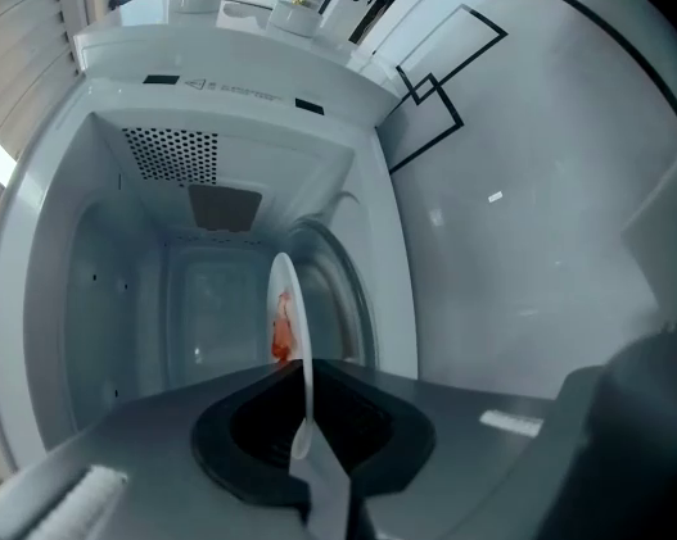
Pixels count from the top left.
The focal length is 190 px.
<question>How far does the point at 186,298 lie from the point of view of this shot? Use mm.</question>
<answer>about 237 millimeters</answer>
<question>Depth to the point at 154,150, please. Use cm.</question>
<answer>about 8.6 centimeters</answer>
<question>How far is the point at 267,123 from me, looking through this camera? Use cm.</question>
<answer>about 9.8 centimeters</answer>
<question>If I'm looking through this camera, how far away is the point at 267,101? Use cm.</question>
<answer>about 9.9 centimeters</answer>
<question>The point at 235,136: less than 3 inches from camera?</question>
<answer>no</answer>
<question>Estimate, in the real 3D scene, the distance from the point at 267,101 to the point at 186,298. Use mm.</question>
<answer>about 278 millimeters</answer>
